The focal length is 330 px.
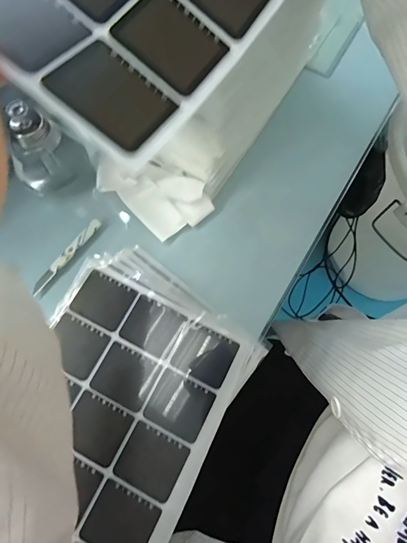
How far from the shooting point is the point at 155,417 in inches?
12.22

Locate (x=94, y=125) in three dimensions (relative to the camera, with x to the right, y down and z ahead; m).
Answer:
(-0.054, -0.073, 0.165)

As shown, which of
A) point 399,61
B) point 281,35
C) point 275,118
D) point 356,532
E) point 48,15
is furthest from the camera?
point 275,118

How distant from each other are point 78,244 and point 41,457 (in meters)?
0.251

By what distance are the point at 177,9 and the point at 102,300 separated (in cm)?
25.3

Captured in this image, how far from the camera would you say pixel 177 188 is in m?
0.381

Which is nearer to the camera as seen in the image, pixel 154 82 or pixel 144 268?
pixel 154 82

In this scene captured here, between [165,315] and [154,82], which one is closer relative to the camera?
[154,82]

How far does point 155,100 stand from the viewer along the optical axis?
184mm

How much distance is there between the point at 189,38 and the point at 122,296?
23.5cm

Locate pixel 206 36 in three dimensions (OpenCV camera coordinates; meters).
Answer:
(0.002, -0.140, 0.198)

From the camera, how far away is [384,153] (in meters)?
0.690

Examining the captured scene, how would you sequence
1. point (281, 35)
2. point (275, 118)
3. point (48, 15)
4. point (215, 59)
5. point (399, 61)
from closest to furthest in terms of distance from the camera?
1. point (48, 15)
2. point (215, 59)
3. point (399, 61)
4. point (281, 35)
5. point (275, 118)

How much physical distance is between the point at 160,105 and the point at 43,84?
0.058 m

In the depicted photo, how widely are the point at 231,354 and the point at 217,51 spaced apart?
252 millimetres

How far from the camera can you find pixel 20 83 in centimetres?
15.5

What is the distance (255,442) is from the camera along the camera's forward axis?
441 millimetres

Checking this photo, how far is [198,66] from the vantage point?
19.5 centimetres

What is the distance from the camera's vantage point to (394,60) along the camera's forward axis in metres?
0.289

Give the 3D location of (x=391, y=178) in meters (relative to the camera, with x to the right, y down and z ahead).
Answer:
(0.400, -0.198, 0.706)

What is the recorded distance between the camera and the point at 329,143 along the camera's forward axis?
0.489 metres

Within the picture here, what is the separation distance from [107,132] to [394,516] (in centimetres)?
30.0

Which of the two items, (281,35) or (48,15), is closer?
(48,15)
